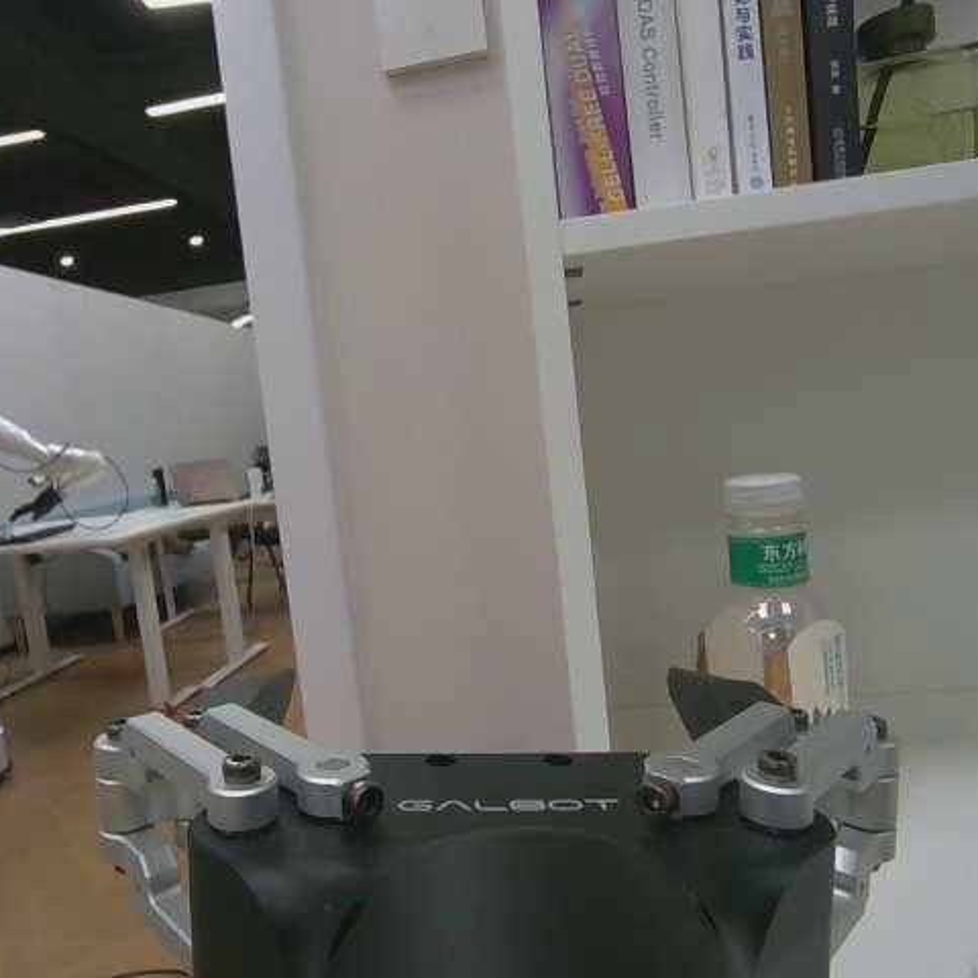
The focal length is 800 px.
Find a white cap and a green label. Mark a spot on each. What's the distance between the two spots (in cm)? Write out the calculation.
White cap: at (775, 494), depth ≈ 41.7 cm
Green label: at (761, 561), depth ≈ 42.0 cm
Difference in the image plane ≈ 3.6 cm
Depth difference = 42.0 - 41.7 = 0.3 cm
Distance = √(difference in the image plane² + depth difference²) = √(3.6² + 0.3²) = 3.6 cm
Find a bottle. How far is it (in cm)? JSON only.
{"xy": [930, 100], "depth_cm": 46.8}
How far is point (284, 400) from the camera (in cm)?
68.6
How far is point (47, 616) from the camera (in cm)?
436.3
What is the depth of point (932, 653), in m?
0.62
